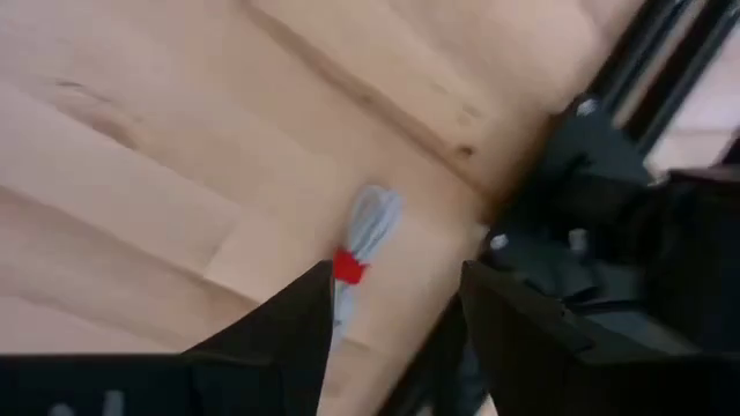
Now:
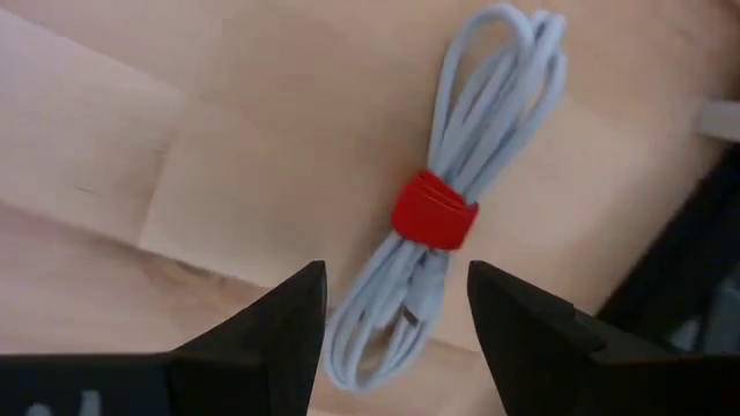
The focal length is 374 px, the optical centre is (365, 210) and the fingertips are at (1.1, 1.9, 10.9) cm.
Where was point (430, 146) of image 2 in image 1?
[347, 235]
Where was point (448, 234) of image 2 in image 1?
[353, 276]
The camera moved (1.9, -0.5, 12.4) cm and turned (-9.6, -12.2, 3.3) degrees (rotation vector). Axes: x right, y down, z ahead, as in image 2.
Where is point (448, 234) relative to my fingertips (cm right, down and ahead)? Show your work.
Match in image 1: (353, 276)
Lens distortion: small, but the parallax is too slight for a reliable depth
Depth by eye ≈ 10.2 cm
Right of the camera = (x - centre x) · depth / focal length = (448 - 365) · 10.2 / 374 = 2.3 cm
Down from the camera = (y - centre y) · depth / focal length = (234 - 210) · 10.2 / 374 = 0.7 cm
Offset = (right, down, depth) - fingertips = (2.3, 0.7, 10.2) - (1.1, 1.9, 10.9) = (1.2, -1.2, -0.7) cm
Between the fingers? maybe
